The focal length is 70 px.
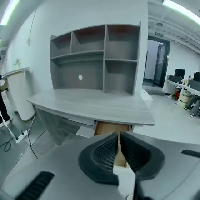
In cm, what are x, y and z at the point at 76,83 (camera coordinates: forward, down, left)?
(78.0, -19.1, 27.5)

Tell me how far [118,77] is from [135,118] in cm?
45.3

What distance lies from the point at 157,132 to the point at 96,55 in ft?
4.985

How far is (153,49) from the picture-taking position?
8.187 ft

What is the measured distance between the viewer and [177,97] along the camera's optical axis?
2.019m

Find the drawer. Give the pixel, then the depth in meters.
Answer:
(109, 129), 0.392 meters

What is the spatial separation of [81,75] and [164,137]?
1596 mm

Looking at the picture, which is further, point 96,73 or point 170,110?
point 170,110

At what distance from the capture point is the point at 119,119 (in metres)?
0.280

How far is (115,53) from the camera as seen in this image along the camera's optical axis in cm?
52.9

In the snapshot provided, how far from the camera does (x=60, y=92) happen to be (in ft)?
2.114

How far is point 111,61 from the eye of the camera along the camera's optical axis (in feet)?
1.799

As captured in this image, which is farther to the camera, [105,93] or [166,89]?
[166,89]

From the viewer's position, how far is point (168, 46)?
1.738 meters

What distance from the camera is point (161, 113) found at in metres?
1.369

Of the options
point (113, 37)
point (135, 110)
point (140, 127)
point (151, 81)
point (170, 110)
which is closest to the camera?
point (135, 110)

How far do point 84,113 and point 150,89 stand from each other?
11.643 ft

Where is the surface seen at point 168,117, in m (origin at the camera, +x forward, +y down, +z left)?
(1.178, 0.472, -1.690)
